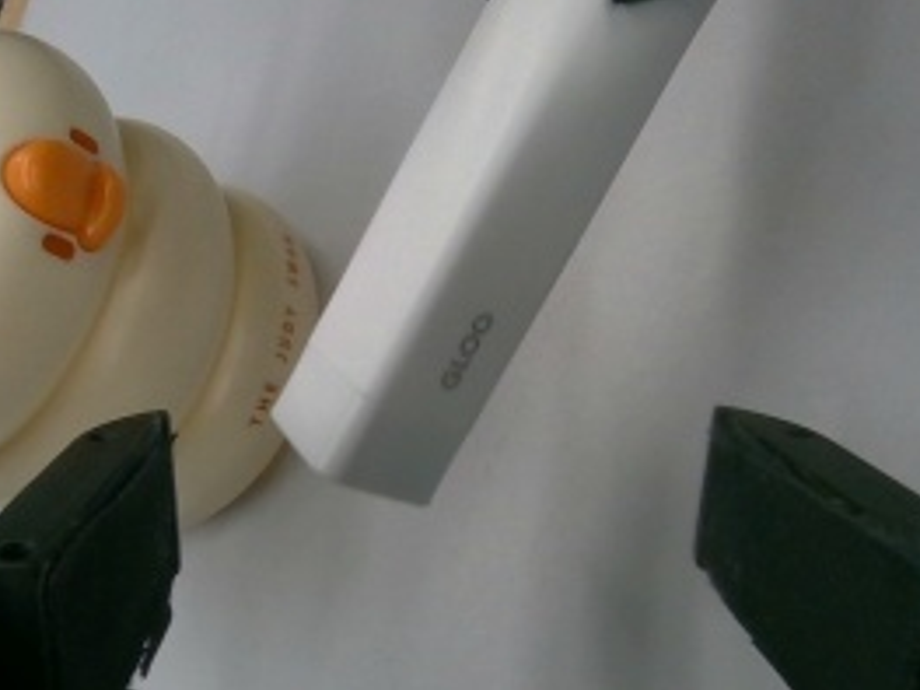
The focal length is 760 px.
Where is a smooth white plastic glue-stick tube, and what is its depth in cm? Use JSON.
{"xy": [568, 57], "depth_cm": 8.3}
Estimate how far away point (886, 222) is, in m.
0.14
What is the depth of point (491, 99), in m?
0.09
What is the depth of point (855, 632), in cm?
6.9
